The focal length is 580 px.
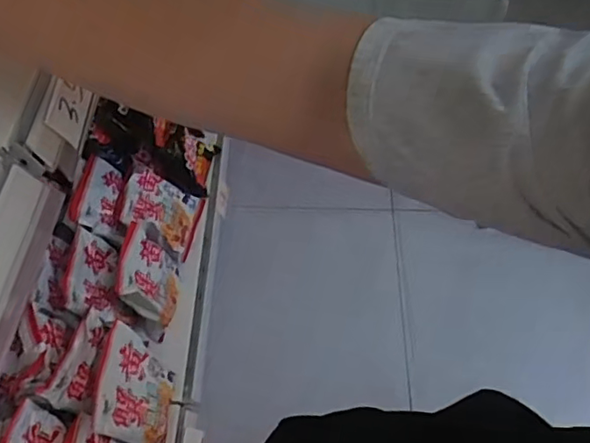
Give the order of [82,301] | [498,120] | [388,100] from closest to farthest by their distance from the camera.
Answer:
[498,120]
[388,100]
[82,301]

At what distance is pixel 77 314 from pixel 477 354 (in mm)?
600

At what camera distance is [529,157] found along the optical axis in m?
0.288

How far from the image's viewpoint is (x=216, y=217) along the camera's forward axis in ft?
3.379

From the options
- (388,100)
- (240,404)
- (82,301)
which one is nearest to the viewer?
(388,100)

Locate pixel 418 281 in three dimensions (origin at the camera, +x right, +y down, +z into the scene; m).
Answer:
(0.192, 0.092, 0.902)

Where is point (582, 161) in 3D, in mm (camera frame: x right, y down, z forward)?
(140, -29, 281)

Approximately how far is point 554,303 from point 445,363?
0.634 ft

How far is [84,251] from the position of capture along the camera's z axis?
0.812 metres

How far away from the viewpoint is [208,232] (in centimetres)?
102.5

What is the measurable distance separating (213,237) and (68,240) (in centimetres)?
25.8

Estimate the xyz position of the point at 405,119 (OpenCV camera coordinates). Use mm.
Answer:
(61, -56, 317)

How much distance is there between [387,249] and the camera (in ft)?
2.893

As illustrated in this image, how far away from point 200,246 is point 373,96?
732 millimetres

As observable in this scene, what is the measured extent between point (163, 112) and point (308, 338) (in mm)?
650

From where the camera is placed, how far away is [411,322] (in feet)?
3.060

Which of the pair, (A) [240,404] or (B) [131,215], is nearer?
(B) [131,215]

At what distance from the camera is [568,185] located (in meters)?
0.290

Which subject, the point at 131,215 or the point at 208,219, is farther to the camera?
the point at 208,219

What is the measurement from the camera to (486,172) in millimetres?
303

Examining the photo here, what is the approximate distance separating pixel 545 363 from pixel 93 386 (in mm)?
665

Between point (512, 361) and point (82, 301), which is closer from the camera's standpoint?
point (82, 301)

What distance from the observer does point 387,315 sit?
3.070 ft
